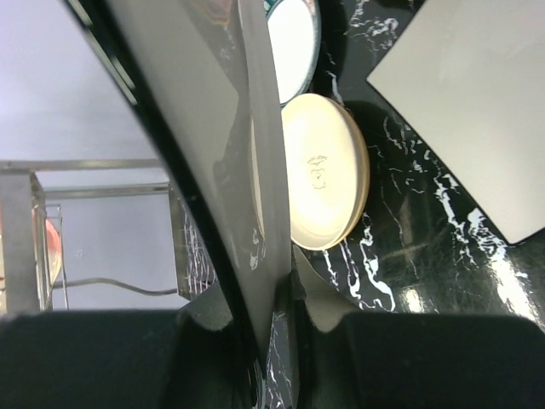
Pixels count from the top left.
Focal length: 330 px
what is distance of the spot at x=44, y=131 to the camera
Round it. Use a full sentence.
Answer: Looking through the camera, the spot at x=44, y=131 is about 0.75 metres away.
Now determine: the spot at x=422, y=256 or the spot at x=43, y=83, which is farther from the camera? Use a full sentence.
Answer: For the spot at x=422, y=256 versus the spot at x=43, y=83, the deeper object is the spot at x=43, y=83.
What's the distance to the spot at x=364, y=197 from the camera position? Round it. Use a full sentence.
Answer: From where the picture was taken, the spot at x=364, y=197 is about 0.36 metres away.
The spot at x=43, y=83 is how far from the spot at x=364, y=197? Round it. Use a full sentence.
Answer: The distance separating the spot at x=364, y=197 and the spot at x=43, y=83 is roughly 0.64 metres.
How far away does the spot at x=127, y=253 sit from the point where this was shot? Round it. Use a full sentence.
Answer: The camera is separated from the spot at x=127, y=253 by 1.03 metres.
